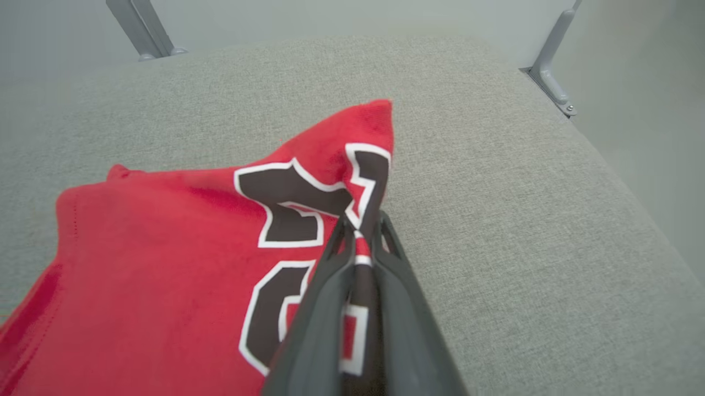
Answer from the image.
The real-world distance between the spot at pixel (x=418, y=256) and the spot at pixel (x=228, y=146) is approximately 6.8 in.
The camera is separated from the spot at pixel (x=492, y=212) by 7.8 in.
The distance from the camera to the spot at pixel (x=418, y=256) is 7.0 in.
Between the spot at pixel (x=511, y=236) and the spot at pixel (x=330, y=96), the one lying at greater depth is the spot at pixel (x=330, y=96).
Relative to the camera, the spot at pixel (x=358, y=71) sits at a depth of 11.4 in.
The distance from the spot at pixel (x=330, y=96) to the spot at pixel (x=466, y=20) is 23.1 in.
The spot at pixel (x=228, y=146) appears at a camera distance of 8.8 in.
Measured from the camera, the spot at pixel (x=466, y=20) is 25.4 in away.
